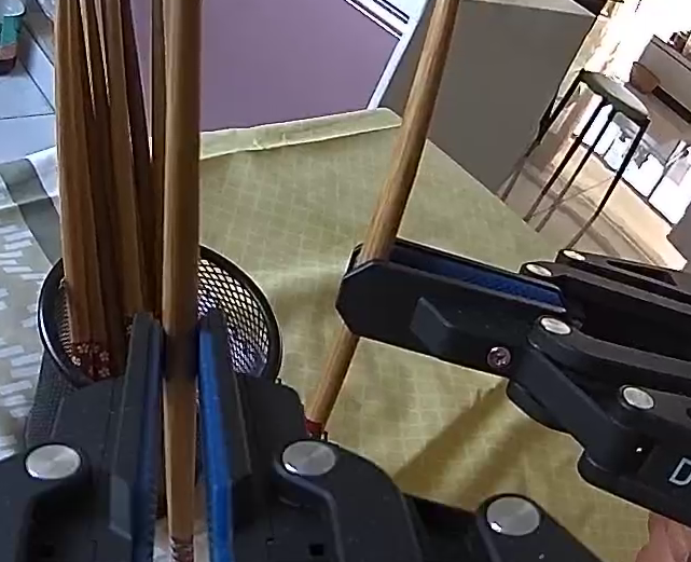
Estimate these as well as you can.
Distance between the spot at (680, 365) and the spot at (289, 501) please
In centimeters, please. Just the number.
9.8
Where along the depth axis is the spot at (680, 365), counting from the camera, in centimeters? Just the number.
13.6
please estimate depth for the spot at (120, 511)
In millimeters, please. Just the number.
75
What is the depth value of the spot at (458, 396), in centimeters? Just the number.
40.5
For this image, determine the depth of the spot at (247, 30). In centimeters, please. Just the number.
100.0
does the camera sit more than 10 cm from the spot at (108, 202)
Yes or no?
Yes.
